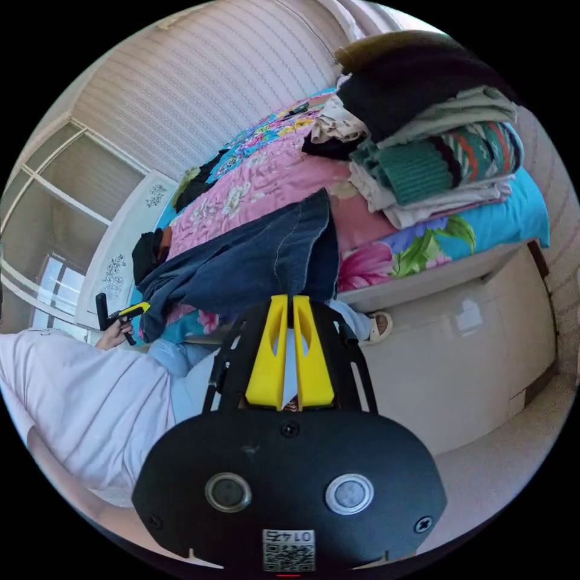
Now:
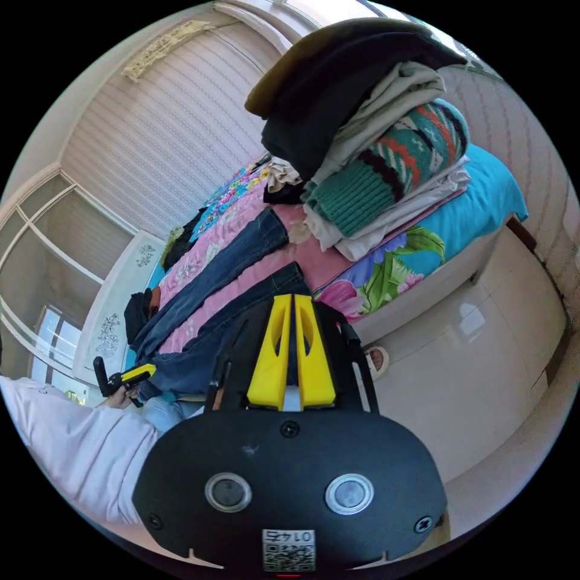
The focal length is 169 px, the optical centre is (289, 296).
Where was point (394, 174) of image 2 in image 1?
[458, 167]
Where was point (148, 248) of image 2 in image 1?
[159, 187]
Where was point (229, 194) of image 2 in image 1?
[255, 138]
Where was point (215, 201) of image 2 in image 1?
[238, 144]
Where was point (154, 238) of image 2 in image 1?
[166, 178]
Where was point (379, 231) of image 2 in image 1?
[427, 208]
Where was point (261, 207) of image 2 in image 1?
[298, 155]
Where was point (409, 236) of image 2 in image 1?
[450, 221]
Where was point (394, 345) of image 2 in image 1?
[399, 316]
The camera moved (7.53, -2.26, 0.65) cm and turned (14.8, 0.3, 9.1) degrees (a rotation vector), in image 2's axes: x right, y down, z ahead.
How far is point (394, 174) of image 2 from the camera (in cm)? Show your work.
Match in image 1: (458, 167)
Lens distortion: too large to triangulate
Estimated depth ≈ 17.7 cm
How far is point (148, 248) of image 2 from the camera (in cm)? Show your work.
Match in image 1: (159, 187)
Lens distortion: too large to triangulate
Estimated depth ≈ 183.5 cm
